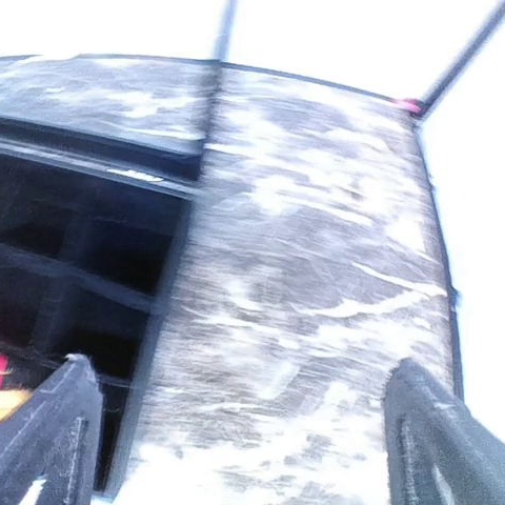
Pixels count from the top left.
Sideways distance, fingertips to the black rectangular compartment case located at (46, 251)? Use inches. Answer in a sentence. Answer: The left/right gap between the gripper fingers and the black rectangular compartment case measures 6.7 inches to the left.
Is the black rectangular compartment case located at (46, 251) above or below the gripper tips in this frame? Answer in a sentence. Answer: In the frame, the black rectangular compartment case located at (46, 251) is above the gripper tips.
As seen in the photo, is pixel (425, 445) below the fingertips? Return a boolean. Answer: True.
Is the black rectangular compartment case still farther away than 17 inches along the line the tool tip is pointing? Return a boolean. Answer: false
